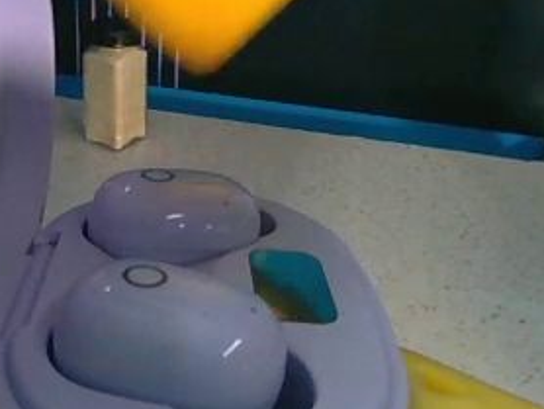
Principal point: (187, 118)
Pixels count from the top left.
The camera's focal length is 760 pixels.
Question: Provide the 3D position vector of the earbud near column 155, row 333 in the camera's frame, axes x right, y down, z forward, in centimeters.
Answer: (-0.3, 1.7, 6.1)

